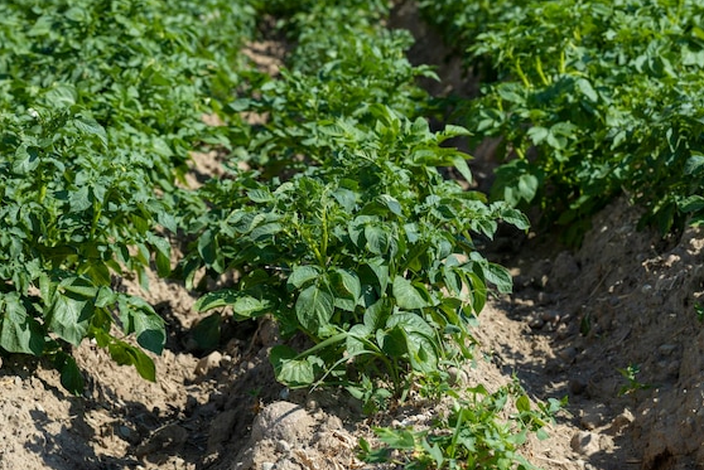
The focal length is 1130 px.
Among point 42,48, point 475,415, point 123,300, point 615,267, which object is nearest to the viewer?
point 475,415

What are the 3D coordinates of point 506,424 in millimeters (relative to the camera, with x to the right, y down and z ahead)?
(473, 579, 3468)

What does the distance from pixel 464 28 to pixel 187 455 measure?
4456 millimetres

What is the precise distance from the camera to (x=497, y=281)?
3.76 m

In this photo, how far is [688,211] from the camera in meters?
4.35

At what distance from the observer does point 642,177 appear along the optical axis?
16.1ft

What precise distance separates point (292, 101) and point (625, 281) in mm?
1816

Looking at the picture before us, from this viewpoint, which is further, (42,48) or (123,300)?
(42,48)

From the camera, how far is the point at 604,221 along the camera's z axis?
17.2 feet

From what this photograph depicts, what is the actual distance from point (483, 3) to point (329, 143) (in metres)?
3.00

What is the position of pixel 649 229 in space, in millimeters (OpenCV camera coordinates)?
(1290, -22, 4917)

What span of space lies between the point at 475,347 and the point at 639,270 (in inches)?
35.6

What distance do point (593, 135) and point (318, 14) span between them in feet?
12.7

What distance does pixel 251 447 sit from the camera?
11.8 feet

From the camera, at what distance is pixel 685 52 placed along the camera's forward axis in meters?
5.52

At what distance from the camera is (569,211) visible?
17.7 feet

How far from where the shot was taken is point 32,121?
4112mm

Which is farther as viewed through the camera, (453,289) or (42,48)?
(42,48)

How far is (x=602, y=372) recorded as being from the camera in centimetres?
444

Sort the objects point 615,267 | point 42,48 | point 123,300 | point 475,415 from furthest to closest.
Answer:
point 42,48 > point 615,267 > point 123,300 > point 475,415

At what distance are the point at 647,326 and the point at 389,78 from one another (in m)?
1.93

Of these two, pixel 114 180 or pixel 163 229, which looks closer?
pixel 114 180

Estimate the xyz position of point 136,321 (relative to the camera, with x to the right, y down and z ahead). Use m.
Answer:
(-0.74, 0.30, 3.89)
